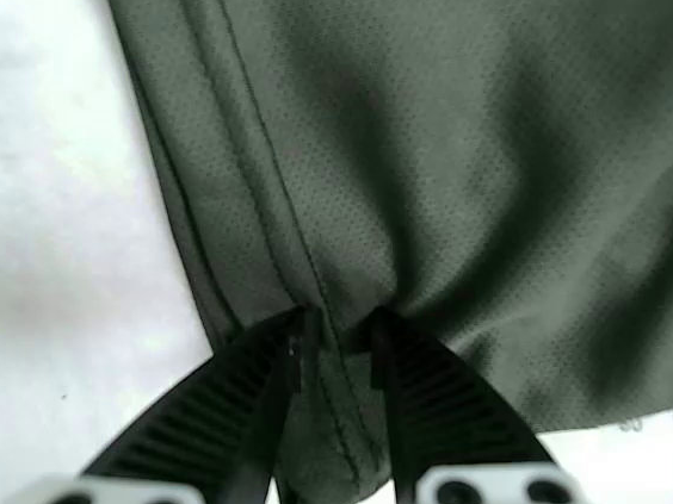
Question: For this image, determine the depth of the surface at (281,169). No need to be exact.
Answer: 11 cm

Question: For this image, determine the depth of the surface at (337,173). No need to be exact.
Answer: 11 cm

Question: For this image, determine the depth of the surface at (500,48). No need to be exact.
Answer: 11 cm

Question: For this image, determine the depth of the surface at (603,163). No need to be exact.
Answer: 11 cm

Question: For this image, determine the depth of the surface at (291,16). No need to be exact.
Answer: 10 cm

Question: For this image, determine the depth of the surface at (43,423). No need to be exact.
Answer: 14 cm

